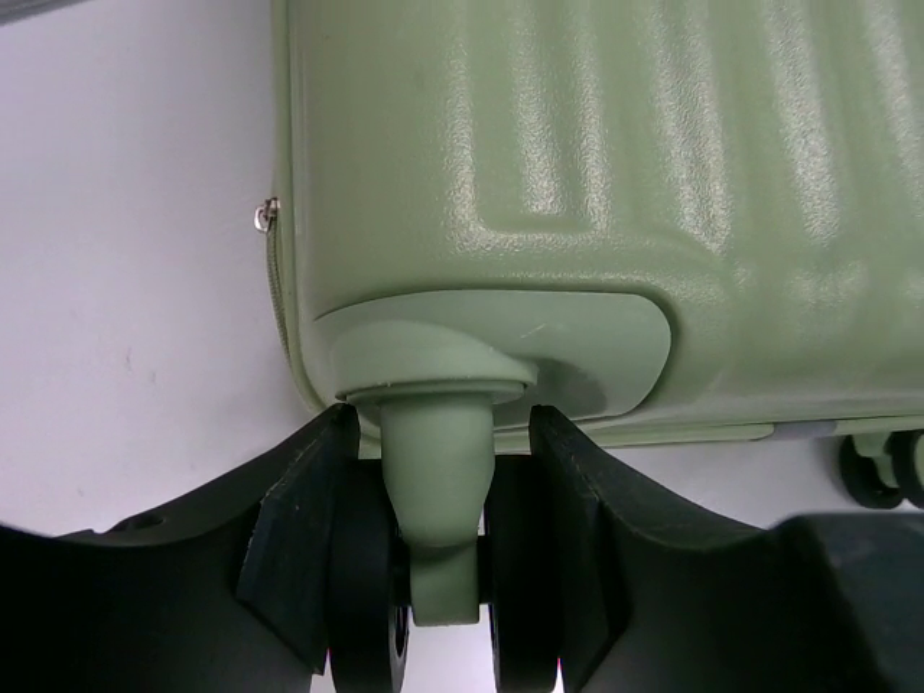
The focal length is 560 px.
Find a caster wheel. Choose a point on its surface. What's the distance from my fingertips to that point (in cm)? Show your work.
Where the fingertips would meet: pixel (428, 409), depth ≈ 14.9 cm
Caster wheel: pixel (367, 614), depth ≈ 11.1 cm
Forward = object depth - fingertip depth = 11.1 - 14.9 = -3.8 cm
Right of the fingertips ≈ -1.0 cm
Down from the fingertips ≈ 3.7 cm
Straight-line distance = √(forward² + right² + down²) = √((-3.8)² + (-1.0)² + 3.7²) = 5.4 cm
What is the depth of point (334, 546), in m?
0.113
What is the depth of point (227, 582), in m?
0.074
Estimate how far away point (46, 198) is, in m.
0.319
